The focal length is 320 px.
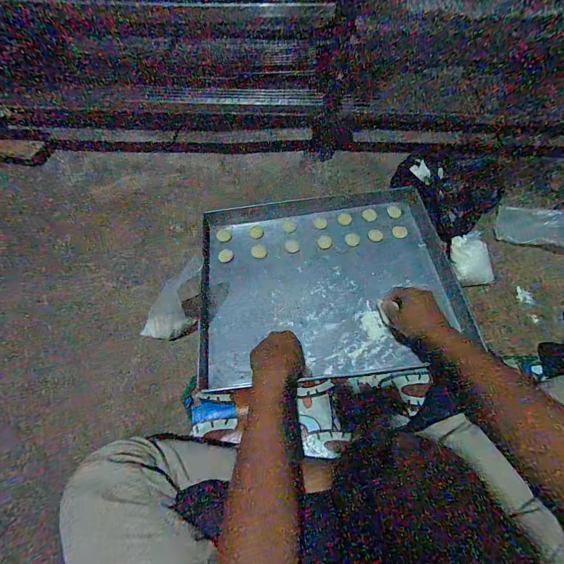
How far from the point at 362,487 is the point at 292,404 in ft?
0.561

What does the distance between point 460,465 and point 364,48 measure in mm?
821

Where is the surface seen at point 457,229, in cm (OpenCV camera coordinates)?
(37.9, -11.3, 68.8)

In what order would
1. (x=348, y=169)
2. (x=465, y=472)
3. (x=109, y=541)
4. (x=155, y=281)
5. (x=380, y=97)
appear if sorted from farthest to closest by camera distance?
(x=348, y=169) → (x=380, y=97) → (x=155, y=281) → (x=465, y=472) → (x=109, y=541)

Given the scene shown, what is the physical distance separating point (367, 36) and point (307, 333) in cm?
66.3

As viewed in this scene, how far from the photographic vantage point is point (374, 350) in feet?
2.009

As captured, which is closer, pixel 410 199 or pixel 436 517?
pixel 436 517

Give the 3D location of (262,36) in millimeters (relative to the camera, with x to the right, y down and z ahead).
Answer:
(-46, -571, 741)

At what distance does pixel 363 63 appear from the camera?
0.734 m

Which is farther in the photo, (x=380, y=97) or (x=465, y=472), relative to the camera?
(x=380, y=97)

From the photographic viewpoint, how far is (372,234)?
75.0 centimetres

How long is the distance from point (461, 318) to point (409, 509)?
381mm

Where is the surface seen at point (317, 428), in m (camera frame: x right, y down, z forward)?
(0.061, 0.251, 0.546)

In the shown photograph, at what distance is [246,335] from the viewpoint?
0.637 meters

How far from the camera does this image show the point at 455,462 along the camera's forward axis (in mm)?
416

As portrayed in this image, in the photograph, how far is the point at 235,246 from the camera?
2.464 ft

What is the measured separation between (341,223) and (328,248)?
0.075m

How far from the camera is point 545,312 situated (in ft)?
2.107

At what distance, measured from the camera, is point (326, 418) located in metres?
0.555

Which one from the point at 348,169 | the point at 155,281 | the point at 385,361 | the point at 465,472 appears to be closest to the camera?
the point at 465,472

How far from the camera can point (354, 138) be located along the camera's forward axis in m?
0.812

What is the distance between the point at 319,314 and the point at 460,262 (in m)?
0.317
